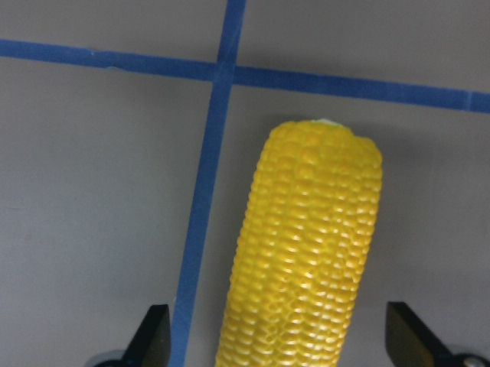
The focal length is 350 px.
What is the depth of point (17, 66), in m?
0.195
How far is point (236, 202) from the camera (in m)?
0.176
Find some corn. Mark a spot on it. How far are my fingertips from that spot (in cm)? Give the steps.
Where the fingertips would meet: pixel (274, 311), depth ~ 16.0 cm
Corn: pixel (308, 227), depth ~ 12.7 cm
Forward = object depth - fingertip depth = 12.7 - 16.0 = -3.3 cm
Right of the fingertips ~ 1.0 cm
Down from the fingertips ~ -4.2 cm
Distance = sqrt(forward**2 + right**2 + down**2) = sqrt((-3.3)**2 + 1.0**2 + (-4.2)**2) = 5.4 cm
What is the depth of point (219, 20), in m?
0.181
